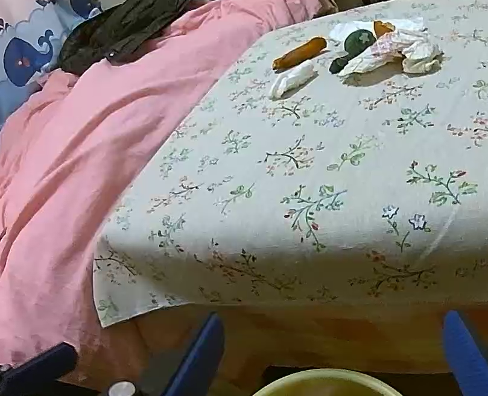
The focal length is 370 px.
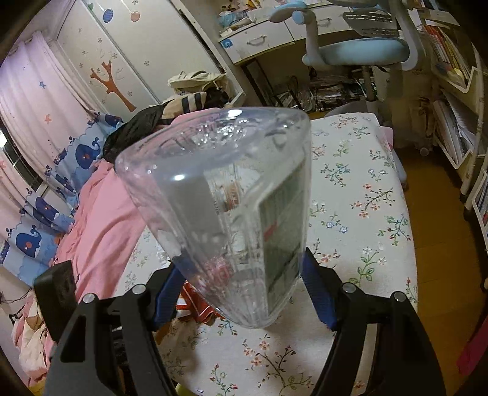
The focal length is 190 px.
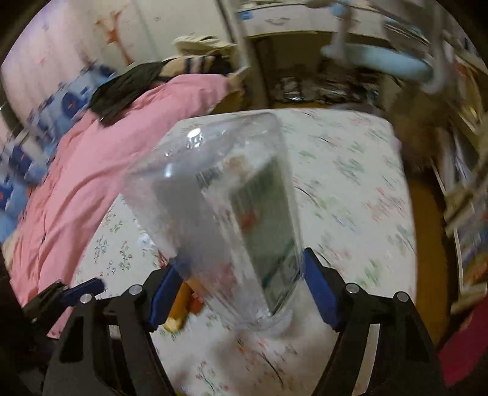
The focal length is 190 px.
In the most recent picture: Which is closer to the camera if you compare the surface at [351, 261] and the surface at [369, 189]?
The surface at [351, 261]

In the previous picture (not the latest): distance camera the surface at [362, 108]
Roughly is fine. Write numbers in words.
Seventy centimetres

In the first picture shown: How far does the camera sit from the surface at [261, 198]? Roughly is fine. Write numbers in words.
Twenty-six centimetres

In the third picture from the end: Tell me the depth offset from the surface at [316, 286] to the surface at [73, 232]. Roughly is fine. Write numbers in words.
Thirteen centimetres

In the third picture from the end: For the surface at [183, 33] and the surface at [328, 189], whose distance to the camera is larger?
The surface at [183, 33]

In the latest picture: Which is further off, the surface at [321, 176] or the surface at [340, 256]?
The surface at [321, 176]

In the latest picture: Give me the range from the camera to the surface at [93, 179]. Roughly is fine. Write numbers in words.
Thirty-three centimetres

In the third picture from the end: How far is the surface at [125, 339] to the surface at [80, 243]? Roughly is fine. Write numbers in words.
Eleven centimetres

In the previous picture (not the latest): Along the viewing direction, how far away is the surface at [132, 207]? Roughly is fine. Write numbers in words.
Forty-four centimetres

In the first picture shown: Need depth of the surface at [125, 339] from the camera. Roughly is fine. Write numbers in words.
Thirty-six centimetres

